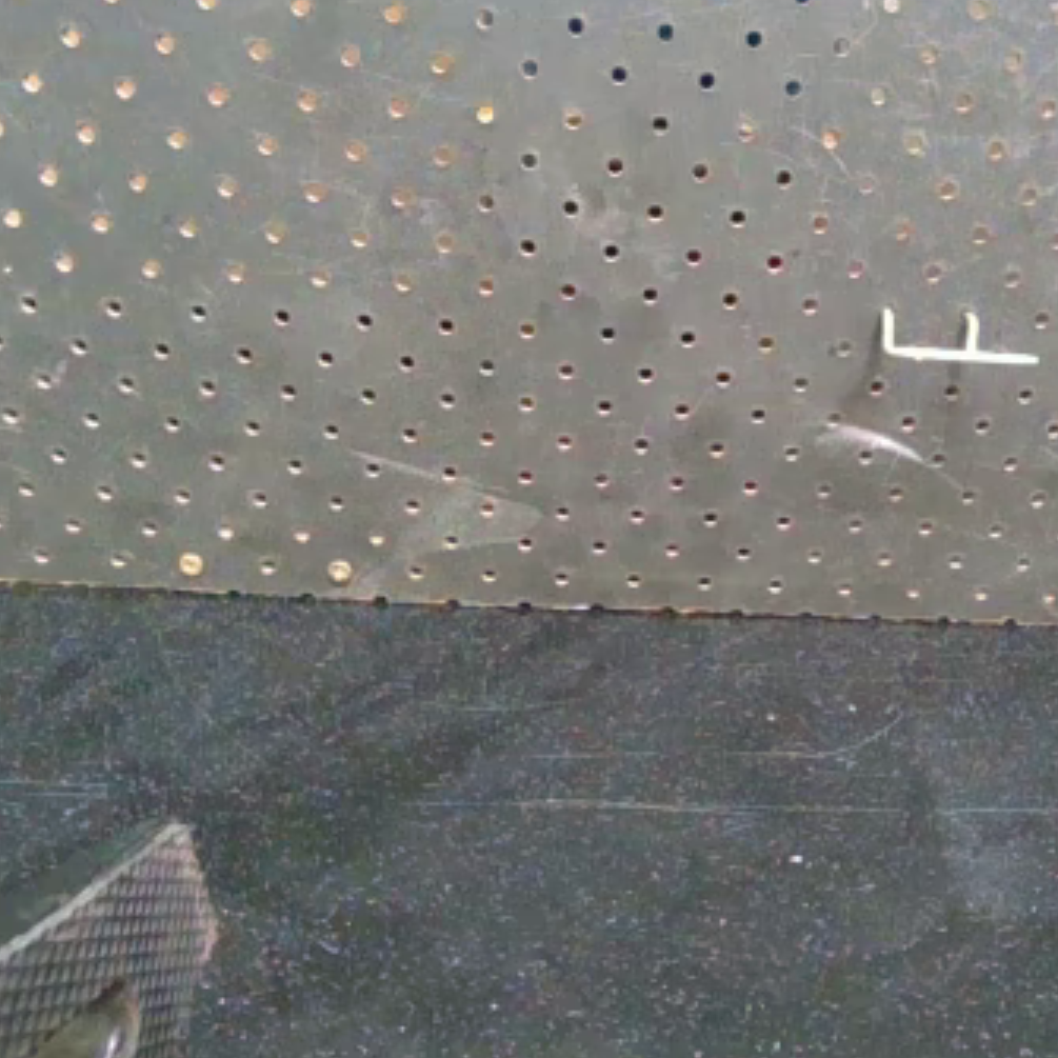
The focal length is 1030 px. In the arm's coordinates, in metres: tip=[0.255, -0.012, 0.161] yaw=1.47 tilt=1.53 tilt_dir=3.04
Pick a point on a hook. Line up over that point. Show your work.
Hook: pixel (961, 352)
Spot straight below the gripper: below the image
Offset right in the image: about 0.082 m
Offset up in the image: about 0.257 m
Image right, in the arm's axes = (cos(yaw), sin(yaw)) = (cos(1.47), sin(1.47)) = (0.101, 0.995)
Image up, in the arm's axes = (-sin(yaw), cos(yaw)) = (-0.995, 0.101)
Move = offset right * image right + offset up * image up = 0.082 * (0.101, 0.995) + 0.257 * (-0.995, 0.101) = (-0.247, 0.108) m
New position = tip + move = (0.255, -0.012) + (-0.247, 0.108) = (0.008, 0.096) m
Length of the move = sqrt((-0.247)^2 + 0.108^2) = 0.270 m
Lined up already (within 0.02 m)? 0.270 >= 0.02, so no
